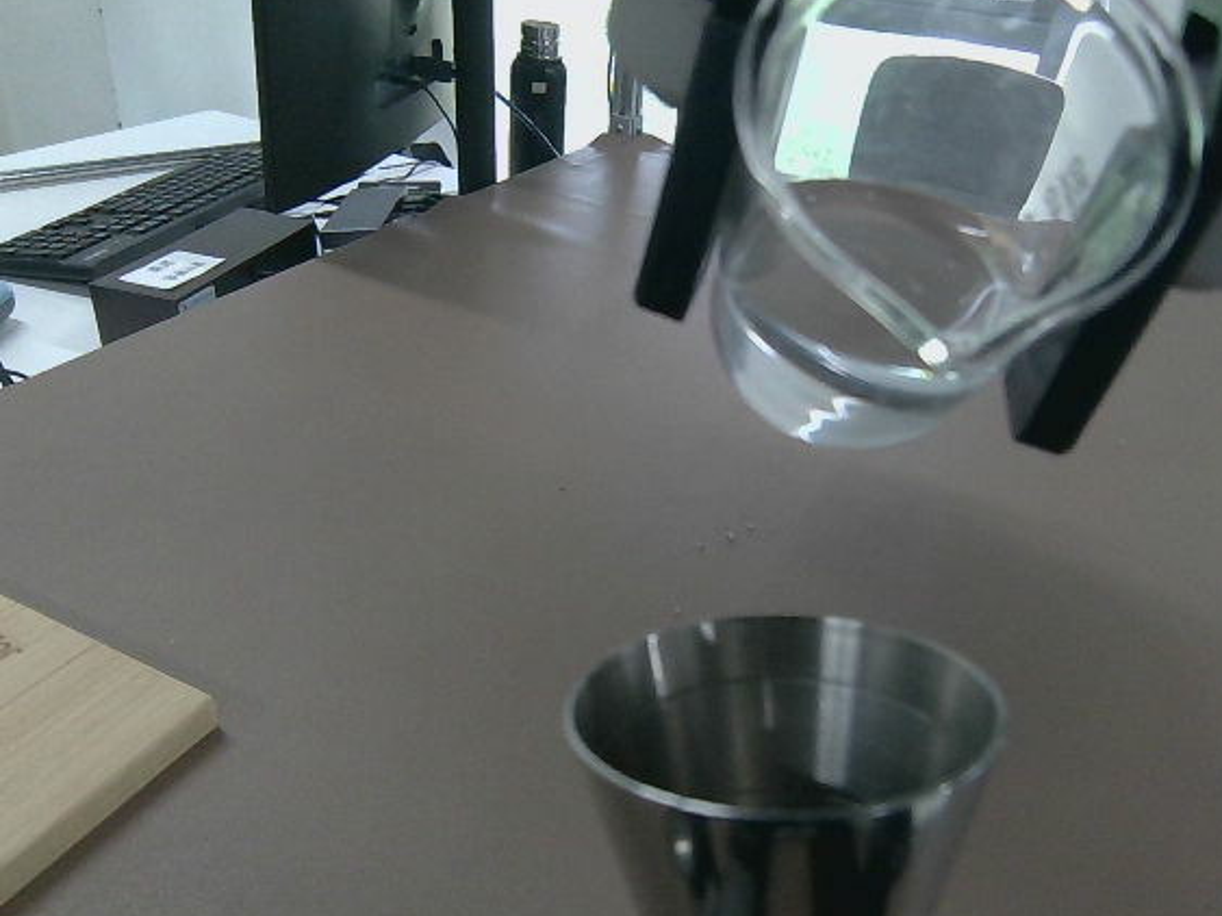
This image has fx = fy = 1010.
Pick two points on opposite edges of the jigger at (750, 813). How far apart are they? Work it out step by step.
Physical size: about 3.7 cm
Opposite edges: (602, 813), (971, 813)
Apparent size = 971 - 602 = 369 px
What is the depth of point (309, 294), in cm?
78.4
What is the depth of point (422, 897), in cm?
36.4
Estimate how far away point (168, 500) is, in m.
0.543
